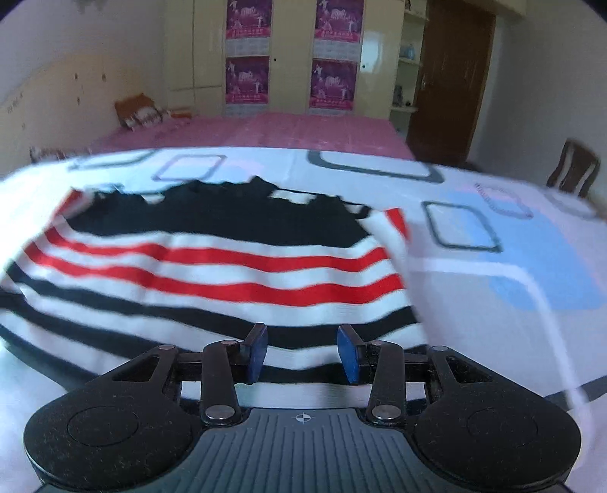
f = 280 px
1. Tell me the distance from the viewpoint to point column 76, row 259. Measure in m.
0.216 metres
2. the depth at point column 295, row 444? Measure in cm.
4.8 centimetres
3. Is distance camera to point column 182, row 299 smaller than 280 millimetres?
yes
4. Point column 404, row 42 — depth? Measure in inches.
77.5 inches
